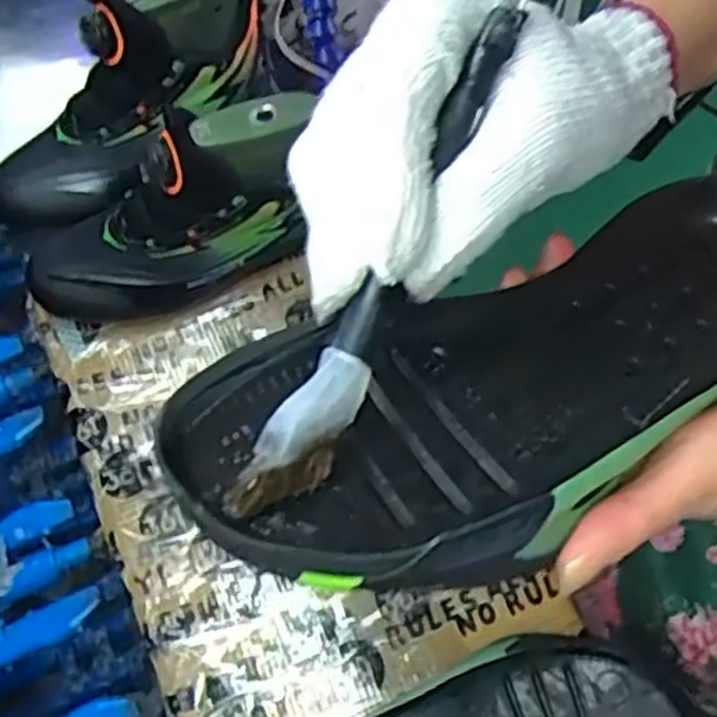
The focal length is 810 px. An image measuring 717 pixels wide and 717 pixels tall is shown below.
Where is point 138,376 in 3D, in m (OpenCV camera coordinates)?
(-0.154, 0.012, 0.579)

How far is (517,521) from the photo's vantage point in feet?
0.754

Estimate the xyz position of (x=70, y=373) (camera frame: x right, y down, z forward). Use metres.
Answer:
(-0.203, 0.010, 0.585)

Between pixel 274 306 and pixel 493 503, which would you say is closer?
pixel 493 503

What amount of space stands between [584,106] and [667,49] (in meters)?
0.068

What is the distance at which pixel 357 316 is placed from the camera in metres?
0.239

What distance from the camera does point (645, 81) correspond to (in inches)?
10.63

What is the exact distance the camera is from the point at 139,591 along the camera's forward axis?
1.690 feet

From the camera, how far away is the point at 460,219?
0.228m

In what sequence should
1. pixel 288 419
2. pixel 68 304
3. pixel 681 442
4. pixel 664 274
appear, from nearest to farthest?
pixel 288 419 → pixel 681 442 → pixel 664 274 → pixel 68 304

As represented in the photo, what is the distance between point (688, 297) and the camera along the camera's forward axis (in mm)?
303

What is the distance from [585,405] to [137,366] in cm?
38.7

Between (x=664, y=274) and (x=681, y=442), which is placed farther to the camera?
(x=664, y=274)

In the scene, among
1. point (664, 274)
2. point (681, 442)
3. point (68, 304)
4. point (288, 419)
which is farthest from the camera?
point (68, 304)

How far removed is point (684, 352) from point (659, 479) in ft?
0.184

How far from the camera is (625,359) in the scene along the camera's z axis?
0.939 ft

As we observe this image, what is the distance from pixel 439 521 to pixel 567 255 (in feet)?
0.387

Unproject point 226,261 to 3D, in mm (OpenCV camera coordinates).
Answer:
(-94, -69, 578)

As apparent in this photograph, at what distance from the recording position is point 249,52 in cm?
62.5

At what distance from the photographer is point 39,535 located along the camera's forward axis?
0.575 meters

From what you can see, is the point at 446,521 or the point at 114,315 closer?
the point at 446,521

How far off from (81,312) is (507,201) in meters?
0.423

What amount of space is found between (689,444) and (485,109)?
0.125 m
